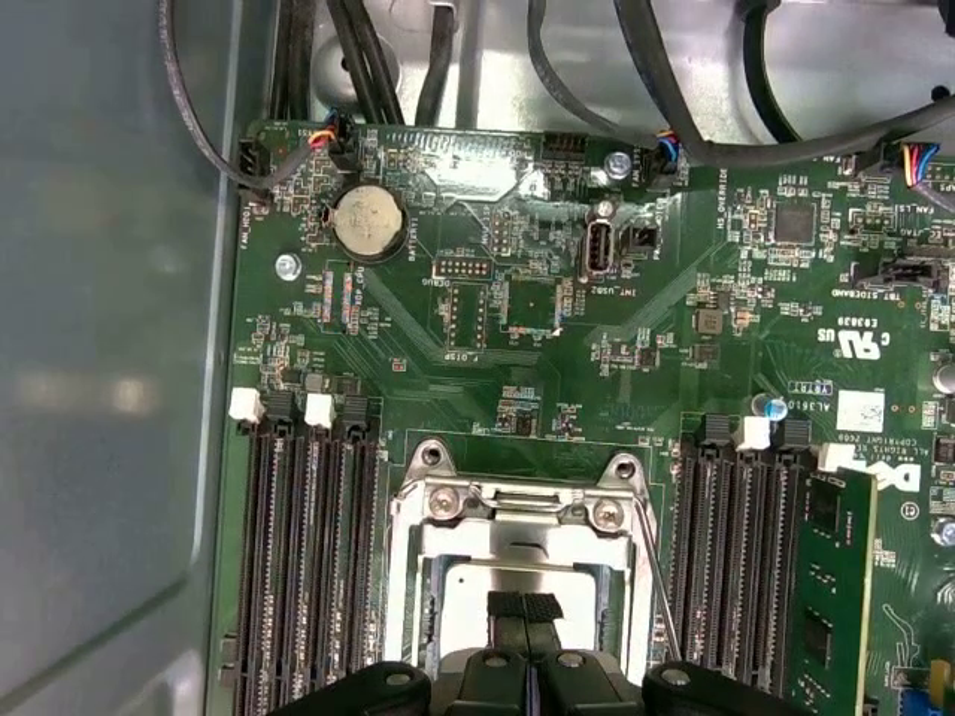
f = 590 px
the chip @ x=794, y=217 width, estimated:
1.1 cm.
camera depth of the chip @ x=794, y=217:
16.9 cm.
